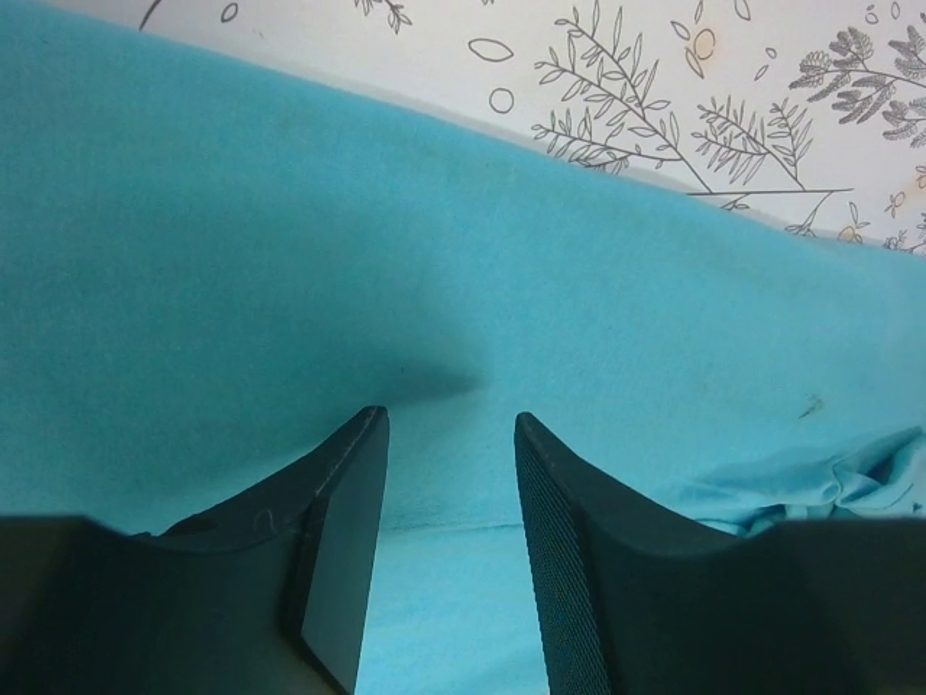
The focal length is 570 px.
Give the depth of the turquoise cloth located at (249, 254) relative to the camera.
126 millimetres
So if I just push forward from here, do I pass within 40 millimetres of the turquoise cloth located at (249, 254)?
no
